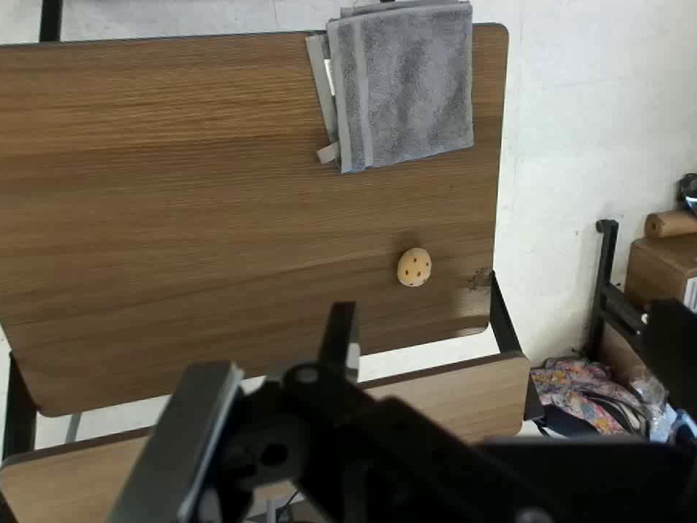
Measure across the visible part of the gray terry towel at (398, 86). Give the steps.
Physical size ≈ 16.1 cm
Edges: (335, 93), (471, 79)
Size in pixels = √((471 - 335)² + (93 - 79)²) = 137 px
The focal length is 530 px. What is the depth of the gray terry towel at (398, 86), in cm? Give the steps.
Distance from the camera = focal length × physical size / size in pixels = 530 × 16.1 / 137 = 62.3 cm
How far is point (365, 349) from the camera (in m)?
0.780
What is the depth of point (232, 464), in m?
0.108
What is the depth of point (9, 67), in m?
0.505
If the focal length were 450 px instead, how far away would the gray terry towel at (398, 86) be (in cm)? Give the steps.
Distance from the camera = focal length × physical size / size in pixels = 450 × 16.1 / 137 = 52.9 cm
